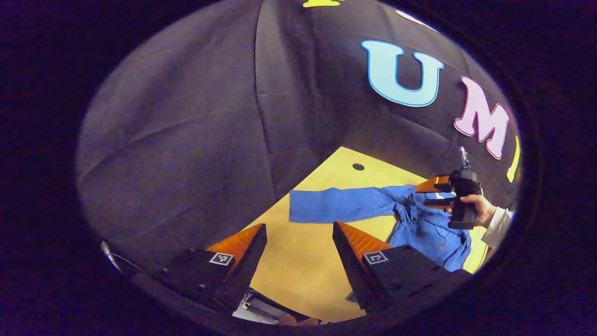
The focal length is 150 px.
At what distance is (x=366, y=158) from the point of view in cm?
66.5

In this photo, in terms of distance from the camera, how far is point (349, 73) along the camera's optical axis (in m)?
0.467

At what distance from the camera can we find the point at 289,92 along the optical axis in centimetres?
61.7

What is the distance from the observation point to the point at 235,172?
0.656 m

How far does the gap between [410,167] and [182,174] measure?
1.012 metres

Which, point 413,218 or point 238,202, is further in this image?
point 238,202

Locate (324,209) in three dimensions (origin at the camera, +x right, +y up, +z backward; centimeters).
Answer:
(7.5, -12.4, -42.1)

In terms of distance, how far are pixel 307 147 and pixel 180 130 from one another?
2.177ft

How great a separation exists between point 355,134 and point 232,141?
55.8cm

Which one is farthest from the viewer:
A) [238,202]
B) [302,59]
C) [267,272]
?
[238,202]

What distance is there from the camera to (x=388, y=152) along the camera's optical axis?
612mm

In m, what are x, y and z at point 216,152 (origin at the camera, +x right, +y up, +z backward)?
(-0.339, 0.092, -0.547)

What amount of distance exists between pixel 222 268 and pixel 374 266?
0.087 metres

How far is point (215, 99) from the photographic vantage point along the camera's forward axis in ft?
1.446

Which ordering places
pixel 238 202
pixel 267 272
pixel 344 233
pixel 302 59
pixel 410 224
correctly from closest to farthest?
pixel 344 233, pixel 267 272, pixel 410 224, pixel 302 59, pixel 238 202

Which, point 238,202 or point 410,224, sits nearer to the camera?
point 410,224

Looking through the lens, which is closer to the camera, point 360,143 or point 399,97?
point 399,97

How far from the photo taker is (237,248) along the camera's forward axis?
92mm

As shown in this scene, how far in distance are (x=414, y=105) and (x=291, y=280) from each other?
742 millimetres

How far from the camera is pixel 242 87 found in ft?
1.619

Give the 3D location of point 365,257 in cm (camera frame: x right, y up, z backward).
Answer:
(4.2, -6.1, -7.2)

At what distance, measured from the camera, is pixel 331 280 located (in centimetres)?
23.6

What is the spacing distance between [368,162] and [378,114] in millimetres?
258
